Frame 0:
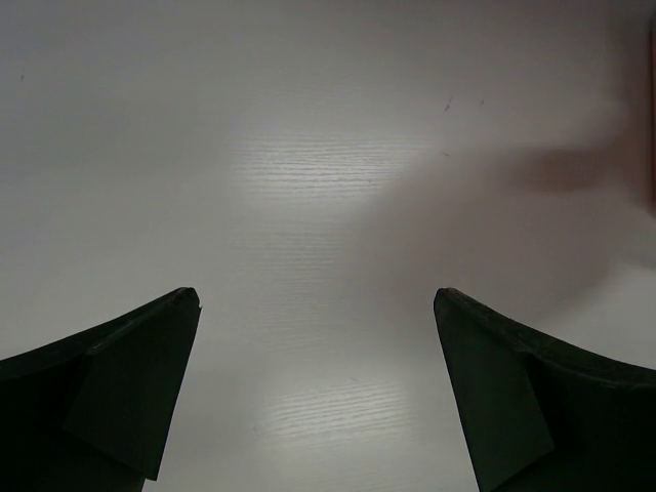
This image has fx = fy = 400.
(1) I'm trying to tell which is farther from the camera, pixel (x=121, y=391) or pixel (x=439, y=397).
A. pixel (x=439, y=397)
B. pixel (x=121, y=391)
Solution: A
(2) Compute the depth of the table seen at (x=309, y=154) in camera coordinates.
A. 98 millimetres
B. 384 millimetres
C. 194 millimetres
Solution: B
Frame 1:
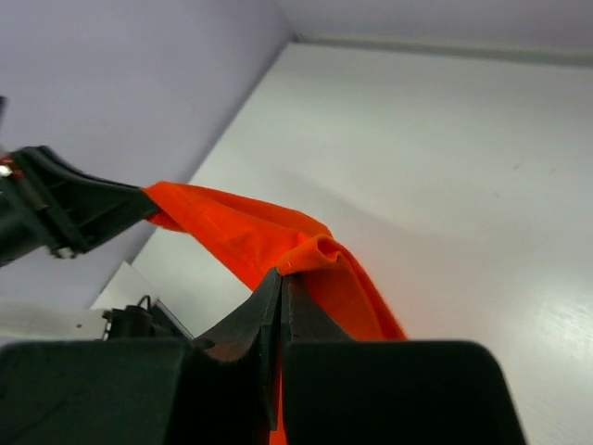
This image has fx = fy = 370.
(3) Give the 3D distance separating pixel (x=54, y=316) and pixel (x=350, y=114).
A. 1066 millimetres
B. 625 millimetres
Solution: B
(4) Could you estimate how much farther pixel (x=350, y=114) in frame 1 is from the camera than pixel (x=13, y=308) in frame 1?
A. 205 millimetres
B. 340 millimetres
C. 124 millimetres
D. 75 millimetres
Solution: A
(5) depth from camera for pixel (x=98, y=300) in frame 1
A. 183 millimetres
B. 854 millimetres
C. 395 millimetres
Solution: B
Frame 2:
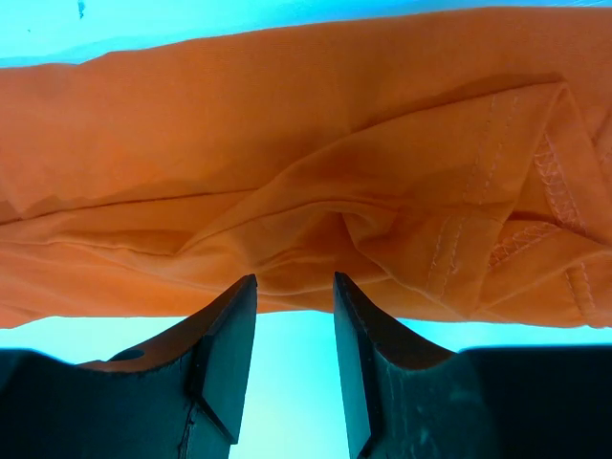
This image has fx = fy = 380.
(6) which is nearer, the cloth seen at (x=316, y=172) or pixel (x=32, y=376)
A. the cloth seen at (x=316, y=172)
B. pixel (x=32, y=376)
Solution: B
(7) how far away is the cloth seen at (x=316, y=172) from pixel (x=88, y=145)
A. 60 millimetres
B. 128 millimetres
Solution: B
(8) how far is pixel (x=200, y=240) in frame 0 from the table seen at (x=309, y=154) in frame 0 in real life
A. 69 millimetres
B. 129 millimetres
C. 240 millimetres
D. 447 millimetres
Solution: B
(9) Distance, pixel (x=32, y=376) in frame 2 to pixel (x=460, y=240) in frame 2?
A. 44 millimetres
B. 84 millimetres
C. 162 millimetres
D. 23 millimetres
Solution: C
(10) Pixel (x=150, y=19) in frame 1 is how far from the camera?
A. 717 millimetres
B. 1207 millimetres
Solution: A
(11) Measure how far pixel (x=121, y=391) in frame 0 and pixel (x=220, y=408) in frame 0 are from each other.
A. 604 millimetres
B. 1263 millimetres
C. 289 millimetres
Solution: C
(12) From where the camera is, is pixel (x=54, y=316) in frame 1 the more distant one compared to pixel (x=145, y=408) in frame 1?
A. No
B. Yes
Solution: B
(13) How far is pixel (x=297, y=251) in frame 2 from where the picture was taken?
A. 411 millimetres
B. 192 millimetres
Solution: B
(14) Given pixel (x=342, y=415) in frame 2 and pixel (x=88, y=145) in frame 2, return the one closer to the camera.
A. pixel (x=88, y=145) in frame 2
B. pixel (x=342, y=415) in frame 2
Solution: A
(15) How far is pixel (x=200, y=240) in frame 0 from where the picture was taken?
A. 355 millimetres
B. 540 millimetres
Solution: A
